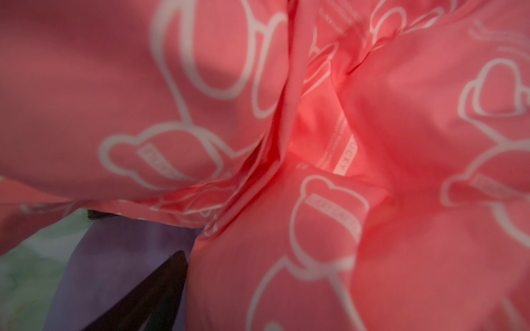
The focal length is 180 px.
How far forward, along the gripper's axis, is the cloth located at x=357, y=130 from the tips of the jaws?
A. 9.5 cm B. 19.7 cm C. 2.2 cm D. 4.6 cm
C
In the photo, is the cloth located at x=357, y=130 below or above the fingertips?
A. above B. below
A
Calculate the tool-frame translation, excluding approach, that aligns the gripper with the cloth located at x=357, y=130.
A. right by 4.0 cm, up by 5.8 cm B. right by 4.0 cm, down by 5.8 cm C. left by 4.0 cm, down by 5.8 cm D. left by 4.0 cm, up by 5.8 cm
A
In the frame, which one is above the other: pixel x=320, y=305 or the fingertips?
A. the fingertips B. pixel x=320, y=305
A
